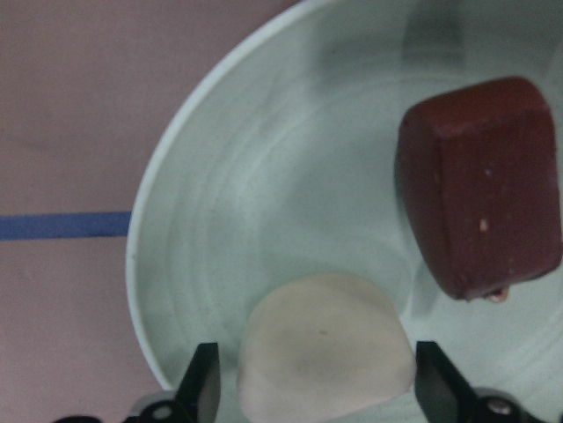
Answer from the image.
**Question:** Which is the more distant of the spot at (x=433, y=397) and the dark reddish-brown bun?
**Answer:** spot at (x=433, y=397)

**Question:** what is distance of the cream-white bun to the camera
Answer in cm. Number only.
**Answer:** 12.7

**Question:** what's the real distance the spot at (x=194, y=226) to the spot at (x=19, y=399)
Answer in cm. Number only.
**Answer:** 12.2

